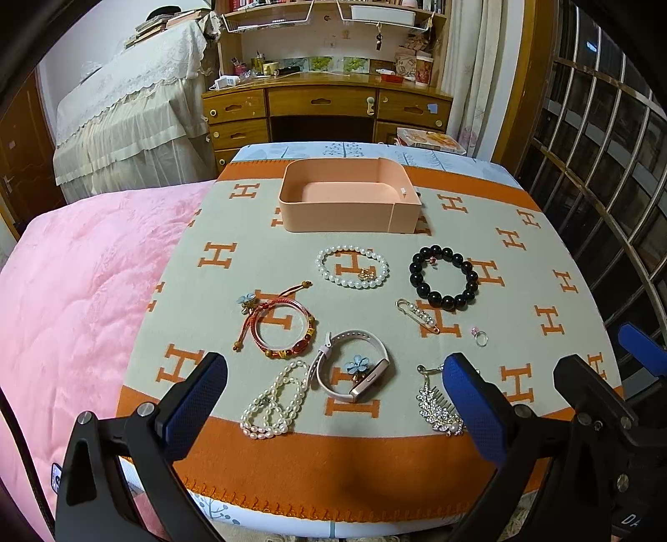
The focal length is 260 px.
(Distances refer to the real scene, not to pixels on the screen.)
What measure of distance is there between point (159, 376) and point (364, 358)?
0.207m

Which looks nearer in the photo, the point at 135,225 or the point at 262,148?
the point at 262,148

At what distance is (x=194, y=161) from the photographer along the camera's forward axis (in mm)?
1115

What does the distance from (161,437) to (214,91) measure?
1367mm

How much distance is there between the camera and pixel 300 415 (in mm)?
194

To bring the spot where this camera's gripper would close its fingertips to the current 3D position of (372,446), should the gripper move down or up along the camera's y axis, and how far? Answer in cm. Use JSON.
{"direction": "down", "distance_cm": 9.9}

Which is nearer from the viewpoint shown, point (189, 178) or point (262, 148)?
point (262, 148)

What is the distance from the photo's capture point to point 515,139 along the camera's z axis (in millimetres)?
686

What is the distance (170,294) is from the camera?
0.267 m

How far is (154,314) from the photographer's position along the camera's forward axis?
250mm

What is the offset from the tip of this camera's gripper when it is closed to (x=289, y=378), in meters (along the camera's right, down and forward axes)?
(-0.037, 0.049, 0.083)

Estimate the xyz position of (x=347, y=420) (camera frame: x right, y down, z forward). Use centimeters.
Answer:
(1.3, 11.5, 19.2)

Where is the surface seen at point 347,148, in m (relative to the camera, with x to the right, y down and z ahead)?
(0.033, -0.291, 0.502)

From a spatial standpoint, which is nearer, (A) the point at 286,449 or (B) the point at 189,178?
(A) the point at 286,449

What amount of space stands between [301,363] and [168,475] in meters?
0.185

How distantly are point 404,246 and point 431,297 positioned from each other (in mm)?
86

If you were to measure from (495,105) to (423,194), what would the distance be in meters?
0.890

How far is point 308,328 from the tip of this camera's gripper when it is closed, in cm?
11.1

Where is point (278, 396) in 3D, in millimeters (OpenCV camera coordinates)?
(-46, 98, 204)

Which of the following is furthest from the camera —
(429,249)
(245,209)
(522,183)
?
(522,183)

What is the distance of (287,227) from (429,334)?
0.706ft

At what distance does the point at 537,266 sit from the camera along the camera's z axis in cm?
30.0

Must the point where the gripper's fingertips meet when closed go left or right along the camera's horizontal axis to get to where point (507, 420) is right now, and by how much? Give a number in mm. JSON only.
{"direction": "right", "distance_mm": 56}

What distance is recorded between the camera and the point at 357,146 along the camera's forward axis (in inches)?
20.00

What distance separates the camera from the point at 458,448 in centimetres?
16.9

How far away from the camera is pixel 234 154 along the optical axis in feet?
3.810

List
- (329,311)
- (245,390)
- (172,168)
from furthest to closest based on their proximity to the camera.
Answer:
(172,168) > (329,311) > (245,390)
